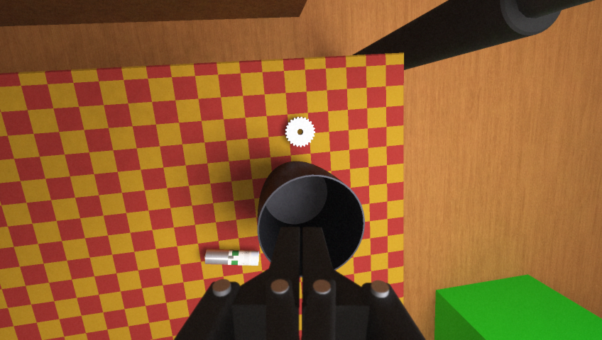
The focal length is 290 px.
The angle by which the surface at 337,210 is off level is 85 deg.
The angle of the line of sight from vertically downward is 14 deg.
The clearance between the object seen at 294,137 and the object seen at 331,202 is 1.8 cm.
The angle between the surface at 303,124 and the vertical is 90 deg.
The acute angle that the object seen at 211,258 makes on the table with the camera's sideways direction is 7 deg.
